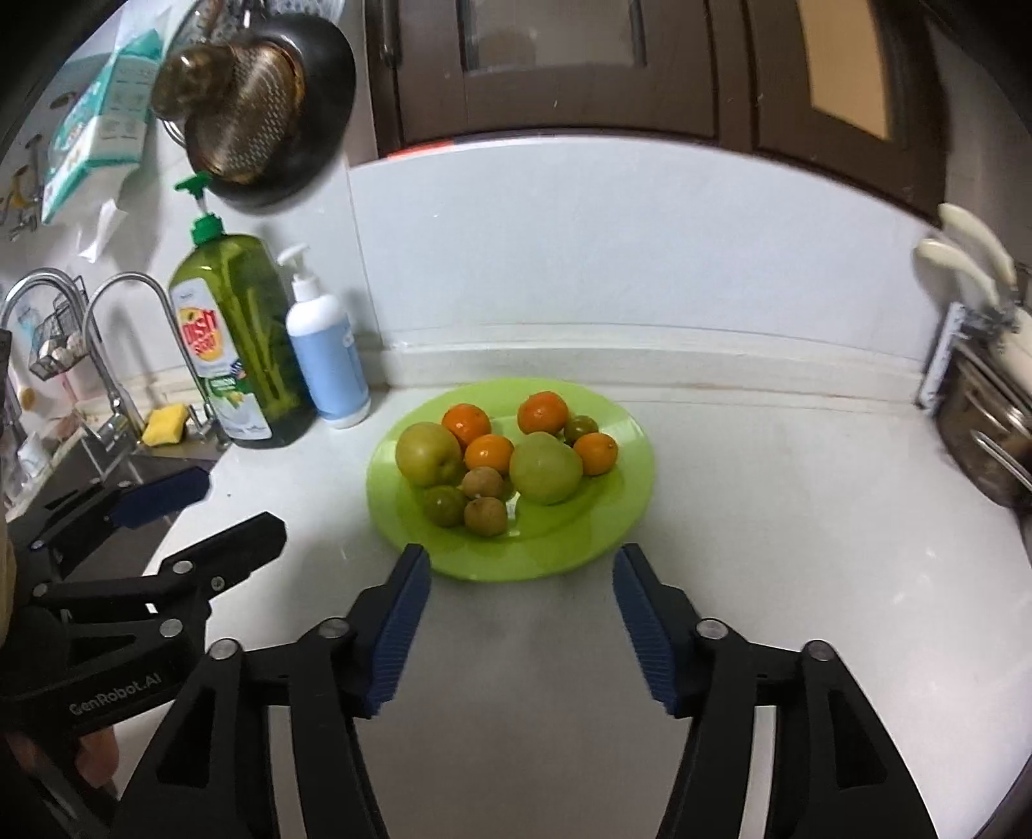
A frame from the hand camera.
[INFO] the lime green plate seen at column 546, row 540 width (real): 215 millimeters
[INFO] depth reading for the green dish soap bottle seen at column 231, row 304: 266 millimeters
